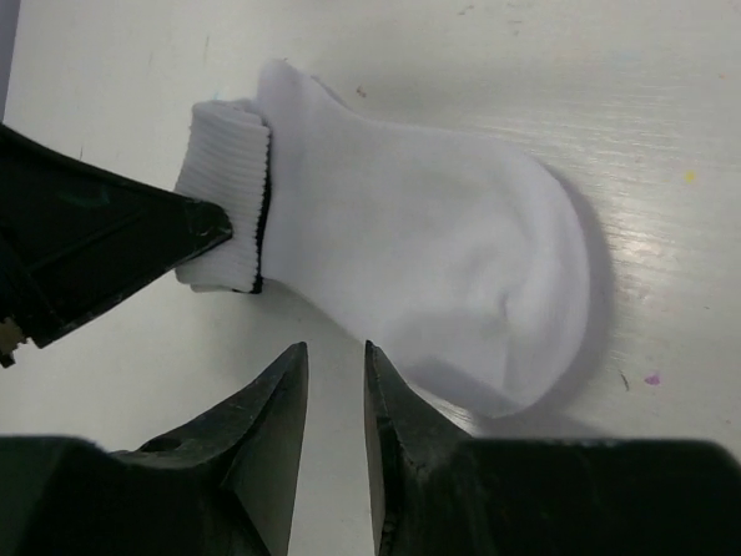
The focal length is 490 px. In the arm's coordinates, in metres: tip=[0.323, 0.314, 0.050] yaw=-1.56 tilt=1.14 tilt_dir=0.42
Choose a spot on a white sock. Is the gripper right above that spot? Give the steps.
White sock: pixel (434, 239)
Spot straight below the gripper: (405, 356)
Gap right in the picture: about 0.015 m
Gap up in the picture: about 0.040 m
Picture right, in the arm's axes = (cos(yaw), sin(yaw)) = (cos(-1.56), sin(-1.56)) = (0.011, -1.000)
Picture up, in the arm's axes = (-sin(yaw), cos(yaw)) = (1.000, 0.011)
Move = gap right * picture right + gap up * picture up = 0.015 * (0.011, -1.000) + 0.040 * (1.000, 0.011) = (0.040, -0.015) m
Target = tip + move = (0.323, 0.314) + (0.040, -0.015) = (0.363, 0.299) m
Distance to move = sqrt(0.040^2 + (-0.015)^2) = 0.043 m
Lined up (within 0.02 m)? 0.043 >= 0.02, so no
